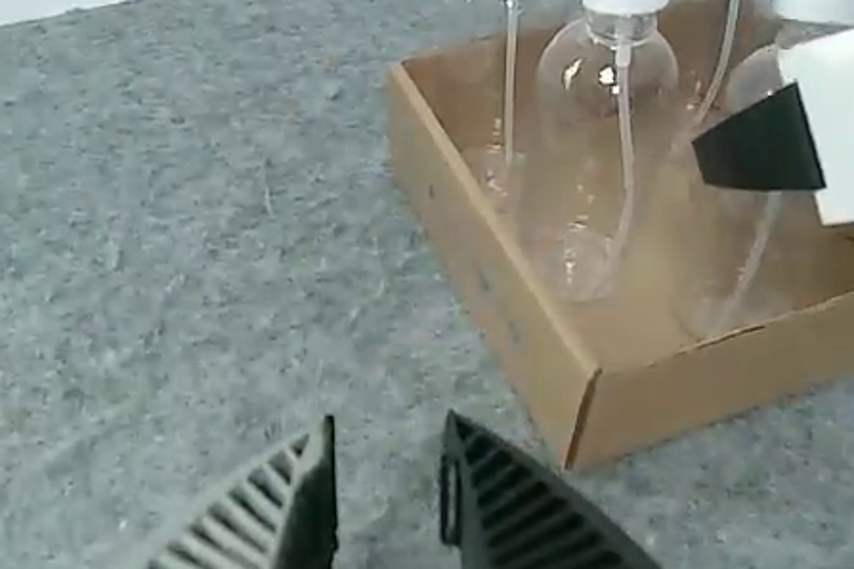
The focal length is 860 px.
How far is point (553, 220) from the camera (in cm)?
32.3
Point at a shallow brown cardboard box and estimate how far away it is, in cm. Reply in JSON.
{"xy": [612, 380], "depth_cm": 22.5}
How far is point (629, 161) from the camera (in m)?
0.26
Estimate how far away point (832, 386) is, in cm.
27.8
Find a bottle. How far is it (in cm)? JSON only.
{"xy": [608, 69], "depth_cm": 24.1}
